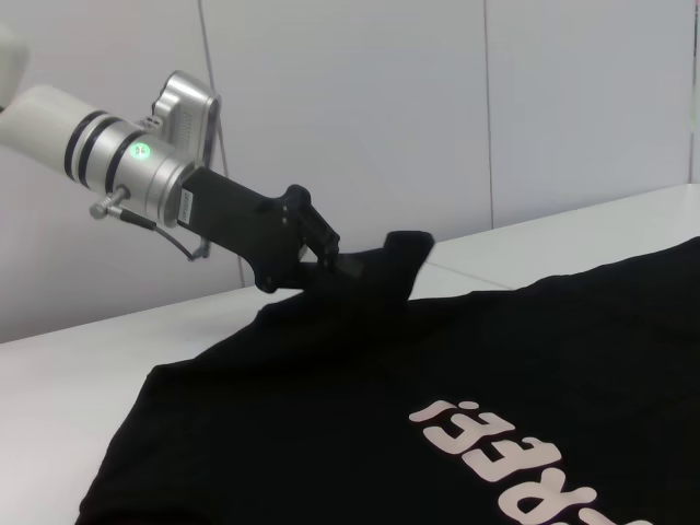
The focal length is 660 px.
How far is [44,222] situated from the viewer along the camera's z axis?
0.763 m

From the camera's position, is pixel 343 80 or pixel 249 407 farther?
pixel 343 80

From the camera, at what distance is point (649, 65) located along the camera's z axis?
1.061m

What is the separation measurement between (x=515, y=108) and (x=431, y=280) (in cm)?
36.3

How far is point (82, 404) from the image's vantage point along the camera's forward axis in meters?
0.529

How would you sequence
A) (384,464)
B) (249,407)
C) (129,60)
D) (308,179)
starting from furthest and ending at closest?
(308,179) → (129,60) → (249,407) → (384,464)

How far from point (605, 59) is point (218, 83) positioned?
1.964 ft

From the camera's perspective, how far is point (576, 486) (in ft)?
1.169

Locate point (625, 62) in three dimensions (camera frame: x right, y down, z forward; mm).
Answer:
(418, -314, 1042)

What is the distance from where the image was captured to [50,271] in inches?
30.63

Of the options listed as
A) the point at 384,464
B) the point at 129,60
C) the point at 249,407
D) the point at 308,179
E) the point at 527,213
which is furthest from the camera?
the point at 527,213

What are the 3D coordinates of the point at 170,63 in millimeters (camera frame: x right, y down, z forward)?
(-219, -235, 784)

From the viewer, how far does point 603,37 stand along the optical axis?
1.015 metres

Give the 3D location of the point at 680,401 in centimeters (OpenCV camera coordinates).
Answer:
(21.2, 9.0, 43.7)

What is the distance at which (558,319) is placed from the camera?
0.598m

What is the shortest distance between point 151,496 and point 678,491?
0.932ft

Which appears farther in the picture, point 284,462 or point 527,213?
point 527,213

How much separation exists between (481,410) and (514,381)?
52mm

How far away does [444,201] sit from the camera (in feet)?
3.197

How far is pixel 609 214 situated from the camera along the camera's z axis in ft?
3.294

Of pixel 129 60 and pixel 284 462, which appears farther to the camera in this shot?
pixel 129 60

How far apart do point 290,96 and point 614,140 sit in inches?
21.46

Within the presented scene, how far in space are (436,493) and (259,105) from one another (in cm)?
59.8
